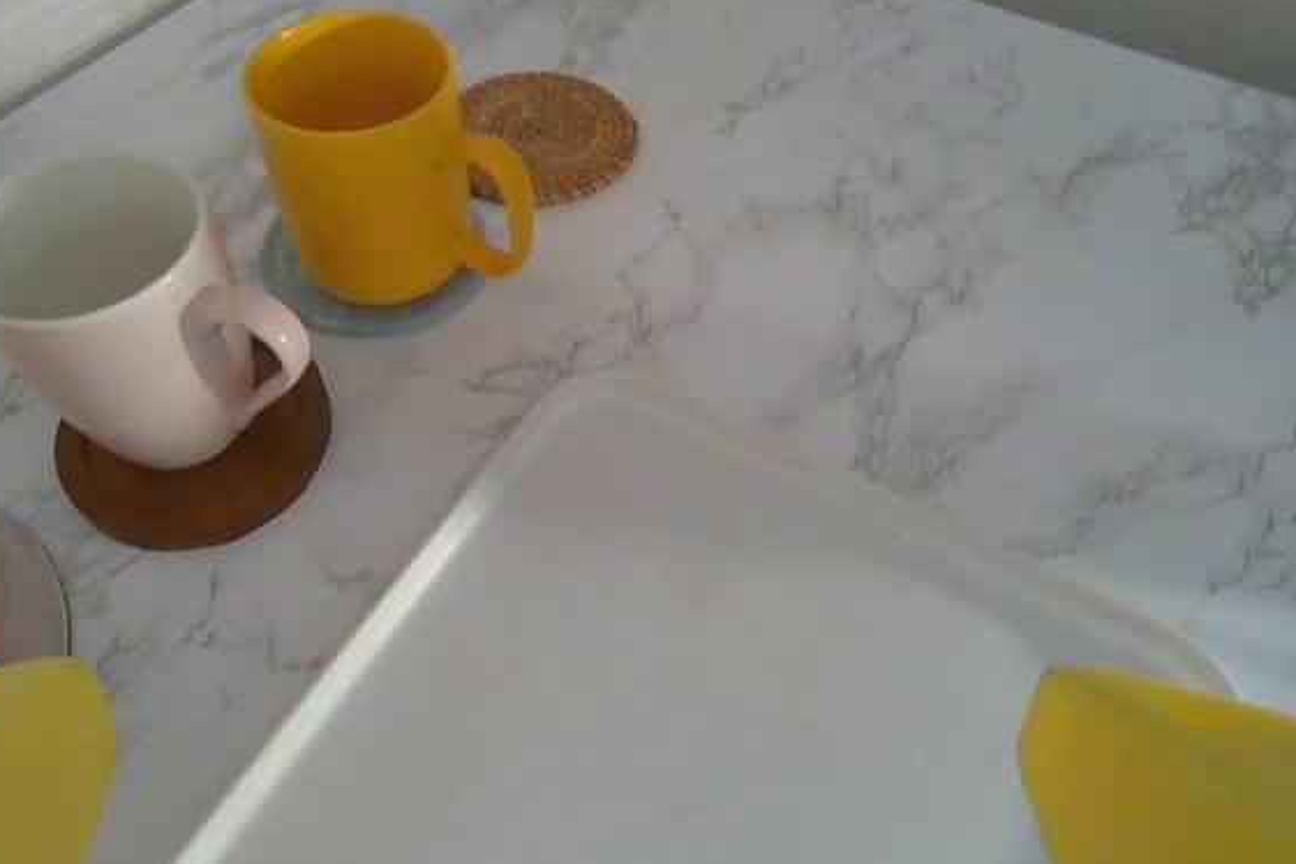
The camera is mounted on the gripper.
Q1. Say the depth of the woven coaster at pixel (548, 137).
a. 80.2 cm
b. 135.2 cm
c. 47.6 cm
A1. c. 47.6 cm

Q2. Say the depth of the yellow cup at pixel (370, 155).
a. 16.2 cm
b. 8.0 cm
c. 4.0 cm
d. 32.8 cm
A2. d. 32.8 cm

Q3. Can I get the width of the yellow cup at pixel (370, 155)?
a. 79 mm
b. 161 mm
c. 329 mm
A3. a. 79 mm

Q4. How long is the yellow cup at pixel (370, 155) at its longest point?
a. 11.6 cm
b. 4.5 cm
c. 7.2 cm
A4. a. 11.6 cm

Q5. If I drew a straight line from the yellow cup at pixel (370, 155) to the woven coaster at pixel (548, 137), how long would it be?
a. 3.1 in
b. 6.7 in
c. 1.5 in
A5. b. 6.7 in

